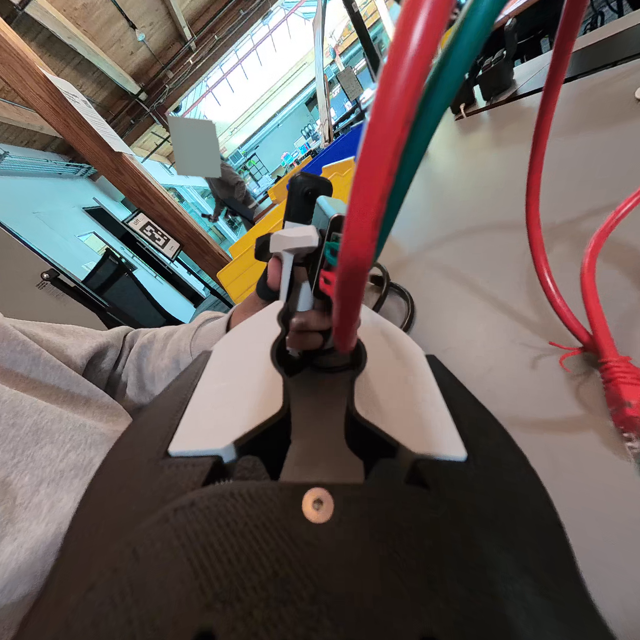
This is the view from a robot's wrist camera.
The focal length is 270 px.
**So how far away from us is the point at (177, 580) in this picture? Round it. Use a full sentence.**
The distance from the camera to the point at (177, 580) is 4 cm.

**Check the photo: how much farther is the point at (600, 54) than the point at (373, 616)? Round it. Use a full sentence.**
The distance from the camera to the point at (600, 54) exceeds that to the point at (373, 616) by 33 cm.

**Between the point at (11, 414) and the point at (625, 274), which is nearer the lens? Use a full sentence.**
Comparing the point at (625, 274) with the point at (11, 414), the nearer to the camera is the point at (625, 274).

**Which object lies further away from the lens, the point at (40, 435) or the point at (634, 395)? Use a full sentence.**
Comparing the point at (634, 395) and the point at (40, 435), the more distant object is the point at (40, 435).

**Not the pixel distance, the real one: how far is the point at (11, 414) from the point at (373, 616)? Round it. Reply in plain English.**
Straight-line distance, the point at (11, 414) to the point at (373, 616): 34 cm.

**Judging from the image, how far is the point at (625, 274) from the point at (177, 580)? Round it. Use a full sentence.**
The real-world distance between the point at (625, 274) and the point at (177, 580) is approximately 24 cm.

